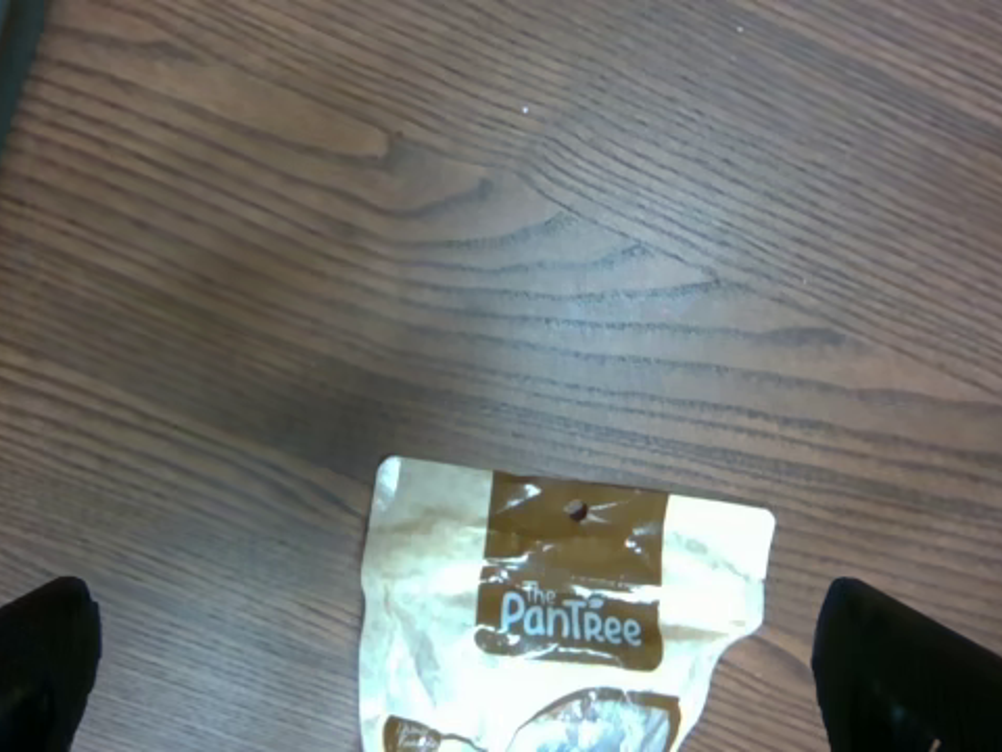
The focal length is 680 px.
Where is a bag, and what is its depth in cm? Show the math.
Position in the image: (566, 594)
Opposite edges: (366, 602), (724, 648)
Apparent size = sqrt((724 - 366)**2 + (648 - 602)**2) = 361 px
True size ~ 14.7 cm
Distance from the camera = focal length * true size / apparent size = 680 * 14.7 / 361 = 27.7 cm
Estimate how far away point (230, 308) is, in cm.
24.7
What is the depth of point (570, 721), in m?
0.276
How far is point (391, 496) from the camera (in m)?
0.260
